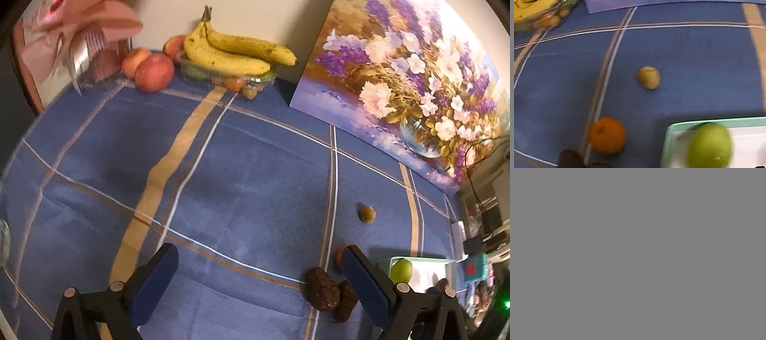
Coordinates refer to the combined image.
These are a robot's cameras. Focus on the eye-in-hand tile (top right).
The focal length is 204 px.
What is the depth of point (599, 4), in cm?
33.8
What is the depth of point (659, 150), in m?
0.200
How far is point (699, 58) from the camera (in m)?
0.244
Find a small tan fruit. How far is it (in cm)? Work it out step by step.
Pixel: (649, 77)
Opposite edges: (647, 66), (649, 90)
Span in the image = √((649 − 647)² + (90 − 66)²) = 24 px
Actual span ≈ 2.7 cm
Distance from the camera = focal length × actual span / span in the image = 204 × 2.7 / 24 = 23.0 cm
